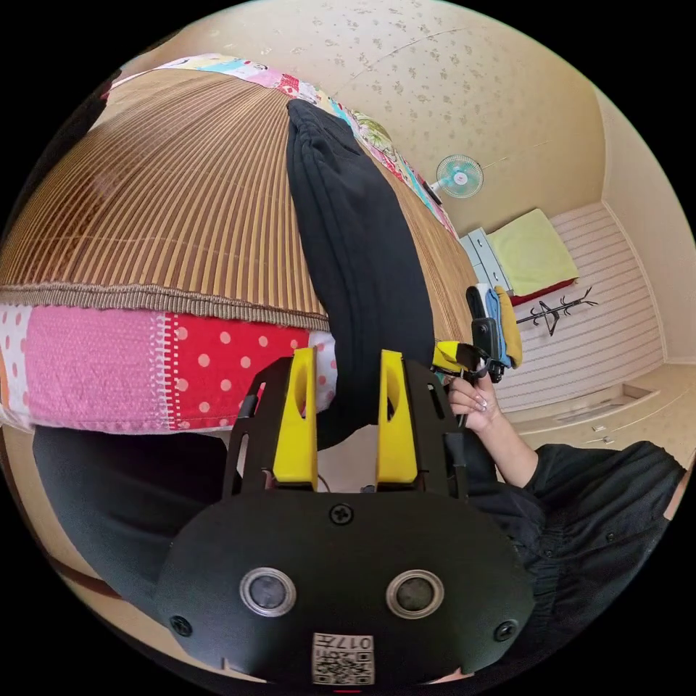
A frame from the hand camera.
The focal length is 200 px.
- Which sits closer to the camera, the spot at [208, 321] or the spot at [249, 222], in this frame?
- Going with the spot at [208, 321].
- Checking: how far is the spot at [229, 306] from my camera right now? [mm] A rough figure will do.
- About 127 millimetres.
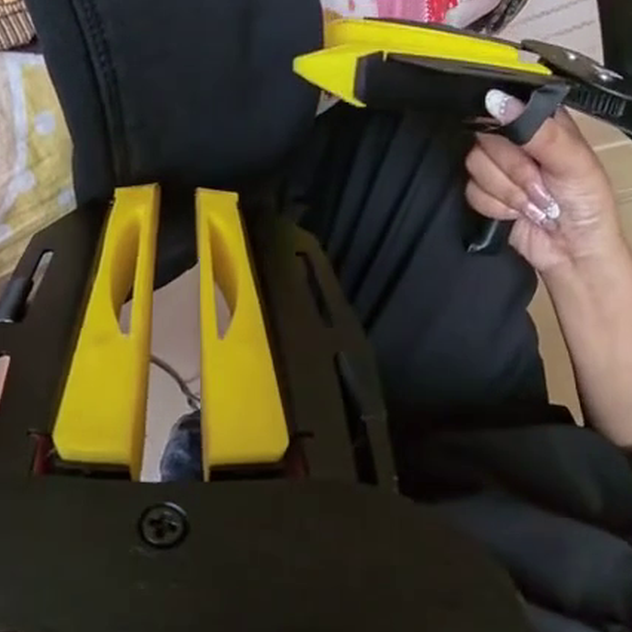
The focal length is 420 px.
- Which sits closer to the camera, the spot at [399, 9] or the spot at [6, 14], in this frame?
- Going with the spot at [6, 14].
- Checking: how far is the spot at [39, 129] from my camera right now? [mm] A rough figure will do.
- About 118 millimetres.
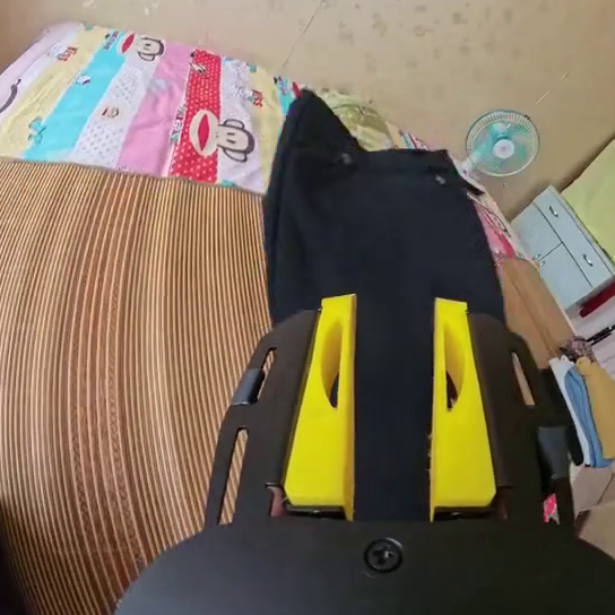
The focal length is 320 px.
- Which sits closer to the camera, the spot at [202, 187] or the spot at [243, 98], in this frame?
- Going with the spot at [202, 187].
- Checking: how far is the spot at [577, 276] from my camera right now? [mm] A rough figure will do.
- About 1719 millimetres.
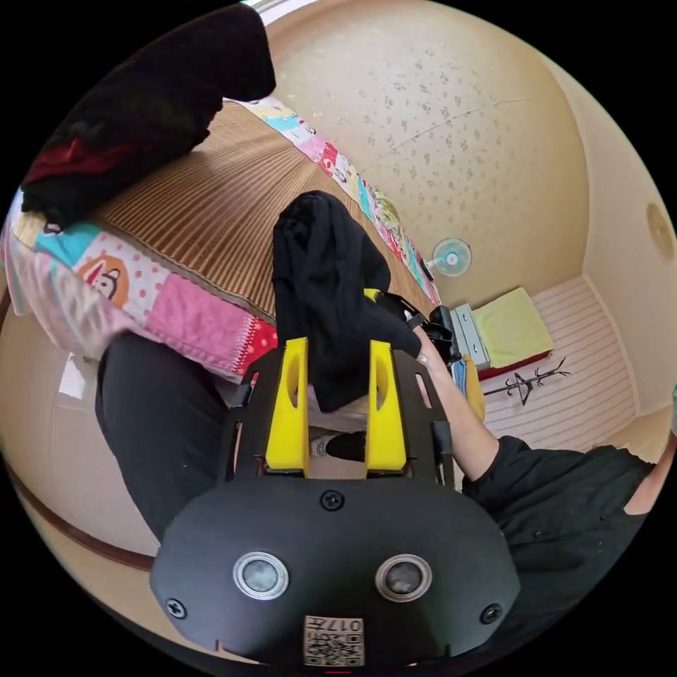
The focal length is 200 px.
- Which sits closer to the camera, the spot at [381, 173] or the spot at [349, 453], in this frame?
- Going with the spot at [349, 453].
- Checking: how far is the spot at [510, 264] from my camera right now? [mm] A rough figure will do.
- About 1826 millimetres.
